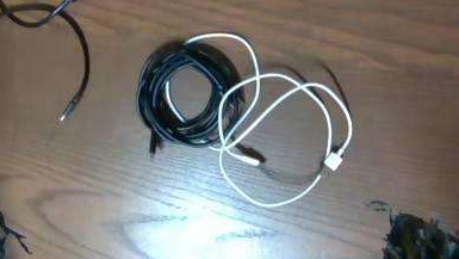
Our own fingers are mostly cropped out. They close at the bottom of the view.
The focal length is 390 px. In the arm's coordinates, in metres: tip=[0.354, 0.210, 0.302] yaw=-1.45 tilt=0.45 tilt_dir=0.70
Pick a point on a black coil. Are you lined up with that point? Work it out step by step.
Black coil: pixel (194, 56)
Going straight down, the gripper lands at: (264, 130)
Error right in the picture ≈ -0.070 m
Error up in the picture ≈ 0.074 m
Picture right, in the arm's axes = (cos(yaw), sin(yaw)) = (cos(-1.45), sin(-1.45)) = (0.121, -0.993)
Picture up, in the arm's axes = (-sin(yaw), cos(yaw)) = (0.993, 0.121)
Move = error right * picture right + error up * picture up = -0.070 * (0.121, -0.993) + 0.074 * (0.993, 0.121) = (0.065, 0.078) m
Goal = tip + move = (0.354, 0.210) + (0.065, 0.078) = (0.419, 0.288) m
Distance to move = sqrt(0.065^2 + 0.078^2) = 0.102 m
Lined up (within 0.02 m)? 0.102 >= 0.02, so no
